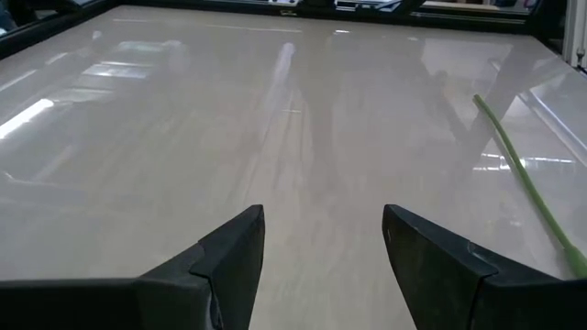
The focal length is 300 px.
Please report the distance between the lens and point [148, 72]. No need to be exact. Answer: approximately 0.35 m
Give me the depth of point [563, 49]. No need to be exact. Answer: approximately 0.42 m
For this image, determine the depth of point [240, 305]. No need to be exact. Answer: approximately 0.08 m
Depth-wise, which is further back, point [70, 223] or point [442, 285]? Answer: point [70, 223]
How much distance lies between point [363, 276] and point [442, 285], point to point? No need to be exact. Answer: approximately 0.11 m
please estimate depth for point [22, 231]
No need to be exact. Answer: approximately 0.19 m
